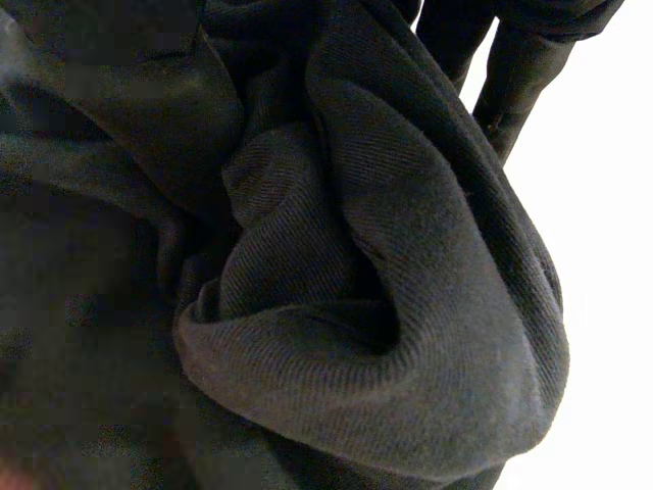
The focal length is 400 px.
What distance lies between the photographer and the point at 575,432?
0.44 m

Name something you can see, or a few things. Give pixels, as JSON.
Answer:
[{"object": "dark cloth", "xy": [388, 307]}]

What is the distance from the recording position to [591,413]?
44.2 centimetres

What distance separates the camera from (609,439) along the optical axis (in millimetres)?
432
